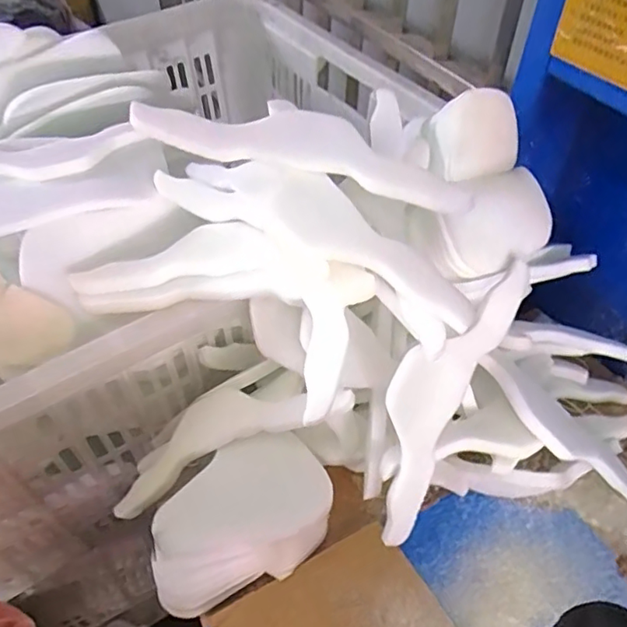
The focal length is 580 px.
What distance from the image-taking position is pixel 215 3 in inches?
35.15

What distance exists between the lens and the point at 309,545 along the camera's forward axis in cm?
47.1

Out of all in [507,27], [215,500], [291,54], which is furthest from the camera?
[291,54]

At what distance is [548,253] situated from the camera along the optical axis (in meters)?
0.559

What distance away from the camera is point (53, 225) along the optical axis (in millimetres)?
493

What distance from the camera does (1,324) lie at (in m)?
0.454

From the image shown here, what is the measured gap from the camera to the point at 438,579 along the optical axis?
18.46 inches

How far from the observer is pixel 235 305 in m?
0.482

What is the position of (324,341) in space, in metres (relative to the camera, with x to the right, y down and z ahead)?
(0.007, 0.020, 0.410)

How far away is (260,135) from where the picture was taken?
0.450 m

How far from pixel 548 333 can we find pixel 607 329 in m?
0.094

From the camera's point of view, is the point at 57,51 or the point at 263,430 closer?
the point at 263,430

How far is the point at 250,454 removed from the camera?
48.9cm

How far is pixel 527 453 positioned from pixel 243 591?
254 millimetres

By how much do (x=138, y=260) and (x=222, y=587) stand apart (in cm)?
27.3

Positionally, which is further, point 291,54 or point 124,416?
point 291,54

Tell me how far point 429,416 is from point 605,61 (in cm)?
28.8

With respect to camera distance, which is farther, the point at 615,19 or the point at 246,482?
the point at 246,482

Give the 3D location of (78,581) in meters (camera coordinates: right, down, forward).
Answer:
(-0.345, 0.394, 0.850)

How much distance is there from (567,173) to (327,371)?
14.09 inches

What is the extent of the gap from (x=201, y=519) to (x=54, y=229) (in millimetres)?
274

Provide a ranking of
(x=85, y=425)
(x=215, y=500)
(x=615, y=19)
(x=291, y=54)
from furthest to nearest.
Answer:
1. (x=291, y=54)
2. (x=85, y=425)
3. (x=215, y=500)
4. (x=615, y=19)

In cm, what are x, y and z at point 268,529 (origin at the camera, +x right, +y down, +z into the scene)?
(-3.4, 16.6, 44.6)
